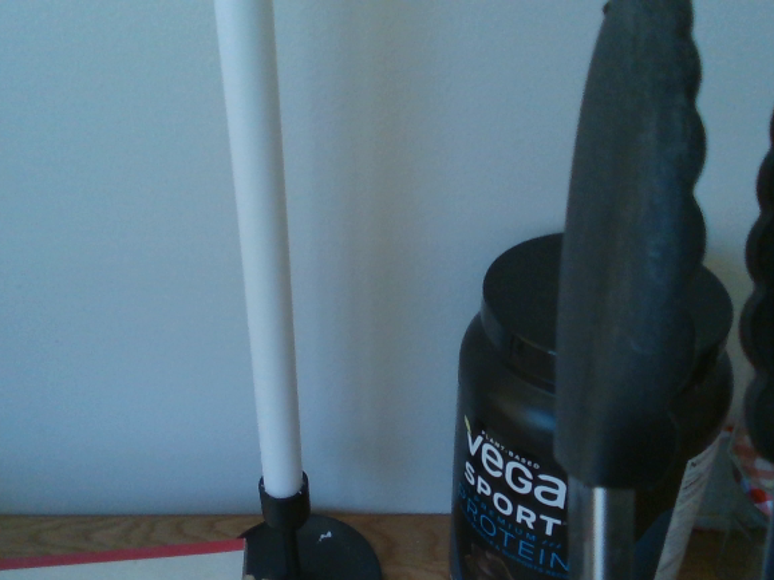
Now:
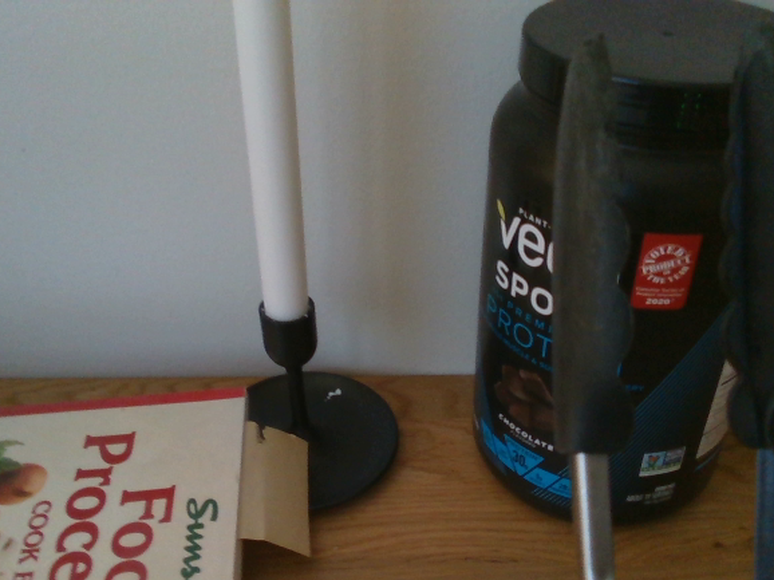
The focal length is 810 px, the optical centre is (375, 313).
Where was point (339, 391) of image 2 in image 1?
[330, 534]
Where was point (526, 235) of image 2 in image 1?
[488, 451]
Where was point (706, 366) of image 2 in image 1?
[645, 560]
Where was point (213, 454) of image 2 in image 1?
out of view
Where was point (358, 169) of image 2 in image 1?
[347, 352]
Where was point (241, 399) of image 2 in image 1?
[241, 552]
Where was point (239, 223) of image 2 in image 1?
[241, 392]
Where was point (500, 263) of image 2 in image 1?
[467, 463]
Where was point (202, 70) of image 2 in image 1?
[212, 277]
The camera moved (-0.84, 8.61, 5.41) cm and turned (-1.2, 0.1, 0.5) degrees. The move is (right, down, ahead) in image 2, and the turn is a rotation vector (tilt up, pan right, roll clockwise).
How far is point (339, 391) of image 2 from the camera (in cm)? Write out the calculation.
Match in image 1: (330, 534)
Lens distortion: small
Without the rotation = (330, 534) rotated by (1.2, -0.1, -0.5) degrees = (331, 516)
Disparity in y = 516 - 391 = 125 px
Pixels from centre = 516 - 313 = 203 px
Depth = (focal length · move down - pixels from centre · move ahead) / disparity = (810 · 8.61 - 203 · 5.41) / 125 = (6974.1 - 1098.23) / 125 = 5875.87 / 125 = 47.0 cm
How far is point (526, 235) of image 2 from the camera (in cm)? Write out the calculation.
Match in image 1: (488, 451)
Lens distortion: small
Without the rotation = (488, 451) rotated by (1.2, -0.1, -0.5) degrees = (487, 433)
Disparity in y = 433 - 235 = 198 px
Pixels from centre = 433 - 313 = 120 px
Depth = (focal length · move down - pixels from centre · move ahead) / disparity = (810 · 8.61 - 120 · 5.41) / 198 = (6974.1 - 649.2) / 198 = 6324.9 / 198 = 31.9 cm
